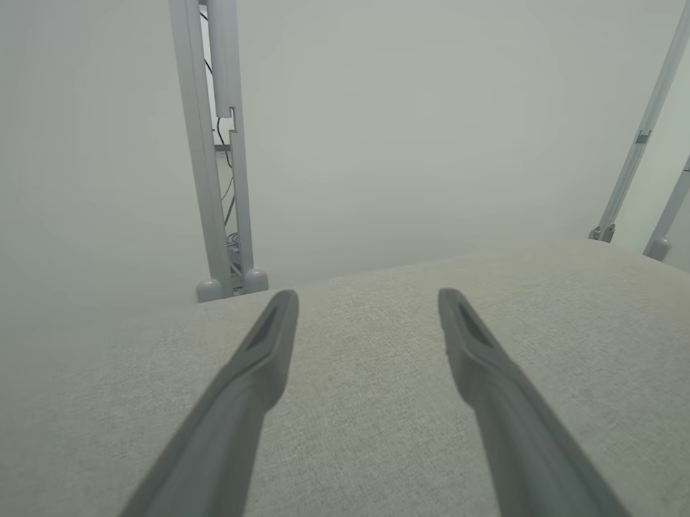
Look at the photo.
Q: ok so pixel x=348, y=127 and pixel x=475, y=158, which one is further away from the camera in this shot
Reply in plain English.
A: My answer is pixel x=475, y=158.
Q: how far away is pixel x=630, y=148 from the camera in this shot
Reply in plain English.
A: It's about 859 mm away.
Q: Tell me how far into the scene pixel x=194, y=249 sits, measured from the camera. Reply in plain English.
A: Roughly 577 mm.
